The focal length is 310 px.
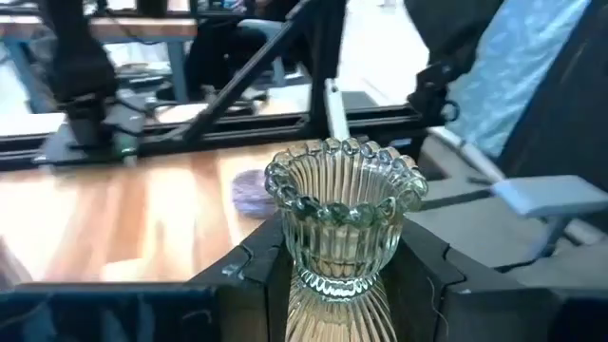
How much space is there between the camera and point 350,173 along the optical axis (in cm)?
9.3

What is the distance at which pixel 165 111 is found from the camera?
512 millimetres

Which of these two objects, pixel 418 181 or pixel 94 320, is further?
pixel 418 181

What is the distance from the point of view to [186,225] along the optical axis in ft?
1.141

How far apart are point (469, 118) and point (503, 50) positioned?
46.6cm

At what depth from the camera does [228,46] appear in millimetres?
1534

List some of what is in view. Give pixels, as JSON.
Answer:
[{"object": "clear-greenish ribbed candle stick holder", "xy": [332, 218]}]

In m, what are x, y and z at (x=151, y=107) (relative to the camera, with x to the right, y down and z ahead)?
(-0.256, -0.110, 0.506)

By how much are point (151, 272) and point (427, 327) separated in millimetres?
297

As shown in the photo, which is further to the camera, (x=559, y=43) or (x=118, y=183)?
(x=559, y=43)

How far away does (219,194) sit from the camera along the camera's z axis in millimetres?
391

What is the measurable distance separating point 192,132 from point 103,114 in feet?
0.386

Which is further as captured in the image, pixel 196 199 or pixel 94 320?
pixel 196 199

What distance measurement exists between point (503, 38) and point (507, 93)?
377 mm

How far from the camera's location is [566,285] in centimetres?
49.4

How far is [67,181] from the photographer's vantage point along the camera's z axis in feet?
1.275

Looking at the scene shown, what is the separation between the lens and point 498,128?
200.2 cm

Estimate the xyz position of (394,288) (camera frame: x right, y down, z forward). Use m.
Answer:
(0.024, 0.031, 0.084)
